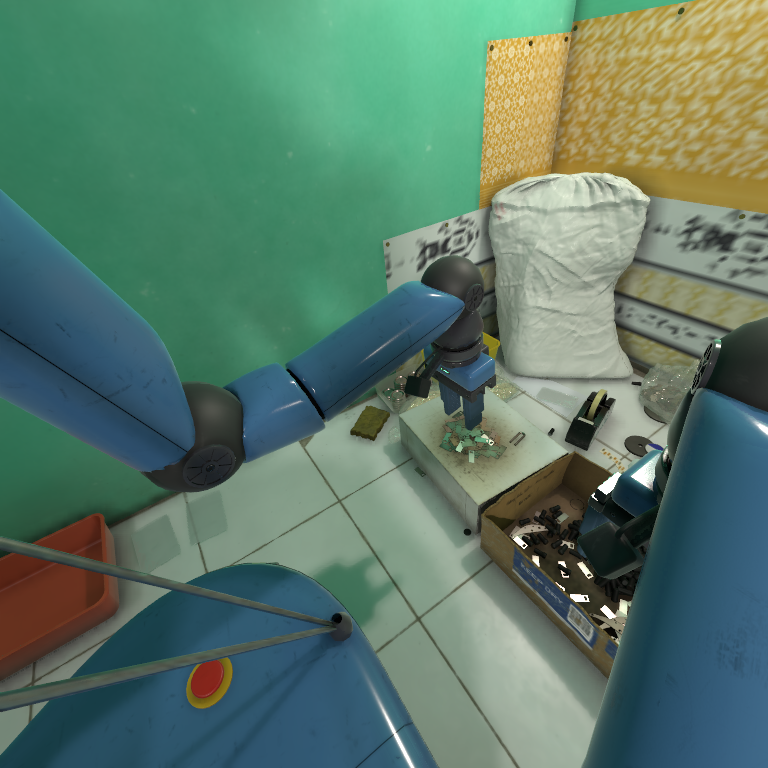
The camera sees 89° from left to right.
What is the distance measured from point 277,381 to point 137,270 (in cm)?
51.1

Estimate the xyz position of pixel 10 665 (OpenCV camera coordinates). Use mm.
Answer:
(-634, 478, 661)

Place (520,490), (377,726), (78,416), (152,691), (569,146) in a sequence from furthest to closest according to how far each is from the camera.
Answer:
1. (569,146)
2. (520,490)
3. (152,691)
4. (377,726)
5. (78,416)

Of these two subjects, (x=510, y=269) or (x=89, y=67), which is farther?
(x=510, y=269)

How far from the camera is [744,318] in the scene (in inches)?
34.45

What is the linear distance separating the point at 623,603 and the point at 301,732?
573 mm

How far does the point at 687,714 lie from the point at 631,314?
116.4 cm

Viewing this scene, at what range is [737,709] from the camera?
0.414 ft

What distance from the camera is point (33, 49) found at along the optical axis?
50.6 cm

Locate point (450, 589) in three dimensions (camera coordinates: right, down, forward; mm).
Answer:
(123, 379, 719)

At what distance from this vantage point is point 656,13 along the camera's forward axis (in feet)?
2.594

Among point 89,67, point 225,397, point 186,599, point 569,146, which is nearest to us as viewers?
point 225,397

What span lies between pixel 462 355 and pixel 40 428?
2.574 ft

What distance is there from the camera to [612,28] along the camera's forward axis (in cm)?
86.1

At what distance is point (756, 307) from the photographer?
33.42 inches

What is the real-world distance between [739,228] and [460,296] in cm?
80.2

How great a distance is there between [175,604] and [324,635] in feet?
0.641

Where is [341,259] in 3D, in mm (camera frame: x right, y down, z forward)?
(-98, -286, 894)

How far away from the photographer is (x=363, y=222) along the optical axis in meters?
0.878

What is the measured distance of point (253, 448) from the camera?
1.129 feet

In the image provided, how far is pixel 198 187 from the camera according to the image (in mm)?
677

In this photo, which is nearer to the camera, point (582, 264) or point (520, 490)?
point (520, 490)
